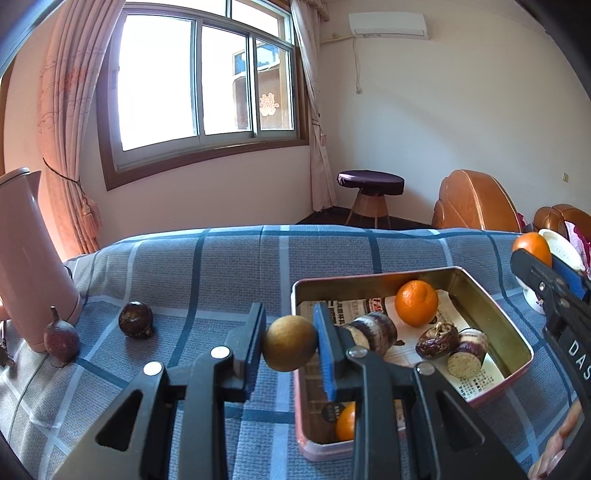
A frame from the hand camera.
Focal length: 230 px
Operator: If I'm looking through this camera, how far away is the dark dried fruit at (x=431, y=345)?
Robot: 149 mm from the camera.
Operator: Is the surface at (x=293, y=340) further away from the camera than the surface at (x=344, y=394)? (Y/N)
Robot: Y
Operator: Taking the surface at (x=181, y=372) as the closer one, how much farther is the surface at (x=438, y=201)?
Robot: By about 1605 mm.
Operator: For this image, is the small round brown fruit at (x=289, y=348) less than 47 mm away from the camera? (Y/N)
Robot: N
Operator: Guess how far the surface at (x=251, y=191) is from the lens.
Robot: It's roughly 1575 mm from the lens.
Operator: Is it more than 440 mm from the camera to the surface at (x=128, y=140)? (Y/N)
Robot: Y
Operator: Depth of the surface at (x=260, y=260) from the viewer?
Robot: Somewhere near 253 mm.
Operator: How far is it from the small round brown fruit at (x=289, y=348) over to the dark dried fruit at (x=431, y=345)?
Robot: It comes to 135 mm.
